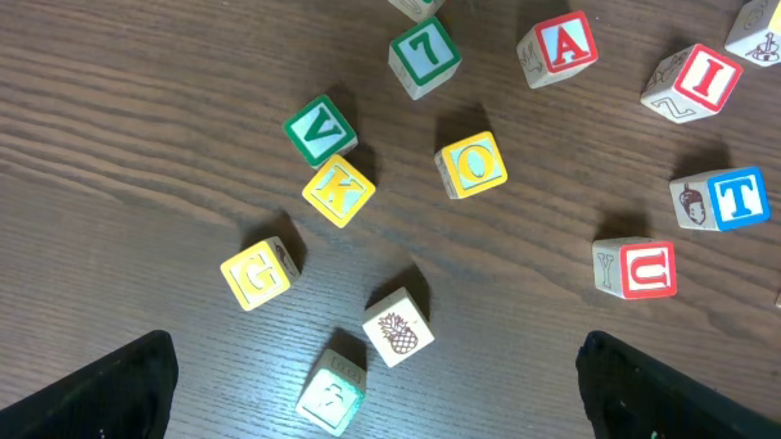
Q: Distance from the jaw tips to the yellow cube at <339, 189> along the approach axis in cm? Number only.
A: 14
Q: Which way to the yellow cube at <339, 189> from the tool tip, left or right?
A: left
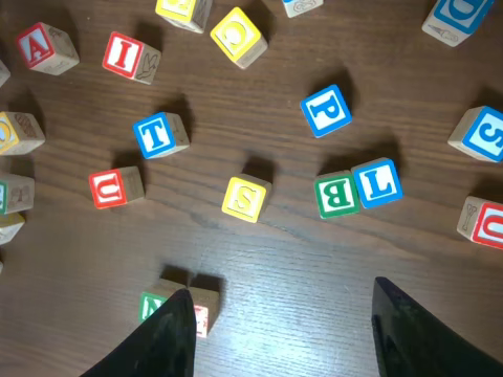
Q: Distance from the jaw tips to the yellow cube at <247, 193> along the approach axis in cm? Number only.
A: 17
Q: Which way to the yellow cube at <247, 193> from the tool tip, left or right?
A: left
